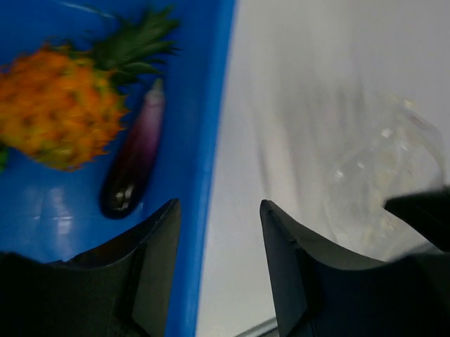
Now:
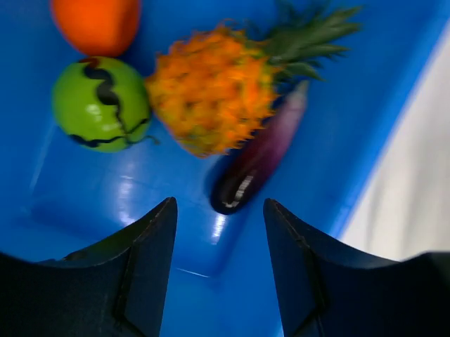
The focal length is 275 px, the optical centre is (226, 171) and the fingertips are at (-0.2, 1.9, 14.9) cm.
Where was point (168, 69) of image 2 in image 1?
out of view
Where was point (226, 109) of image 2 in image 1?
[67, 118]
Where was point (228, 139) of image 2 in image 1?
[87, 146]
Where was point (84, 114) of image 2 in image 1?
out of view
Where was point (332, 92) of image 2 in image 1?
[179, 82]
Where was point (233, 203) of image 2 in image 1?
[123, 205]
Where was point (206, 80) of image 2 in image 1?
[36, 95]
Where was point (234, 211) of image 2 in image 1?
[129, 213]
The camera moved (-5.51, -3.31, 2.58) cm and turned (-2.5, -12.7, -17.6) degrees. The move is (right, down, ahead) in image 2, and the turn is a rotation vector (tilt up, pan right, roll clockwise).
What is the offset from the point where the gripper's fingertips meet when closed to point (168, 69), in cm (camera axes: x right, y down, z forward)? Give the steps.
In image 1: out of view, so can't triangulate
Depth ≈ 21.1 cm
Right of the camera = (x - centre x) · depth / focal length = (168 - 226) · 21.1 / 275 = -4.5 cm
Down from the camera = (y - centre y) · depth / focal length = (69 - 171) · 21.1 / 275 = -7.8 cm
From the fingertips = (right, down, depth) - fingertips = (-4.5, -7.8, 21.1) - (-0.2, 1.9, 14.9) = (-4.3, -9.7, 6.2) cm
Would the fingertips close on that exact spot? no
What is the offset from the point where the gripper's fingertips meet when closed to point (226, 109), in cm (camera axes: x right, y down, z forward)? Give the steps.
In image 1: (67, 118)
Lens distortion: small
With the camera's turn undone = (67, 118) rotated by (2.5, 12.7, 17.6) degrees = (161, 77)
Disparity in x = 161 - 226 = -65 px
Pixels from centre = 161 - 226 = -65 px
Depth = (focal length · move right - pixels from centre · move ahead) / disparity = (275 · (-5.51) - (-65) · 2.58) / (-65) = (-1515.25 - (-167.7)) / (-65) = -1347.55 / (-65) = 20.7 cm
Right of the camera = (x - centre x) · depth / focal length = (226 - 226) · 20.7 / 275 = 0.0 cm
Down from the camera = (y - centre y) · depth / focal length = (109 - 171) · 20.7 / 275 = -4.7 cm
From the fingertips = (right, down, depth) - fingertips = (0.0, -4.7, 20.7) - (-0.2, 1.9, 14.9) = (0.2, -6.6, 5.8) cm
Would the fingertips close on that exact spot? no
